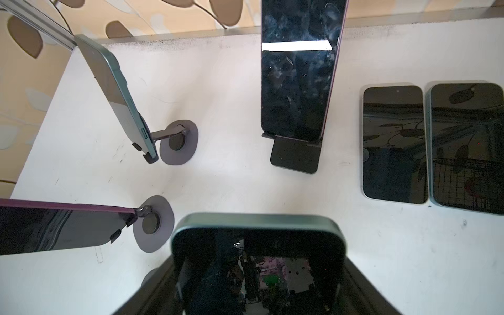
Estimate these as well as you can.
If you measured the dark phone at (394, 180) with a tape, what would you get along its longest side? Answer: ~146 mm
Give me the range from the camera to the teal-edged phone at (256, 264). Answer: ~71 mm
Find the distance between the teal-edged phone at (256, 264) and the dark phone at (394, 180). Answer: ~230 mm
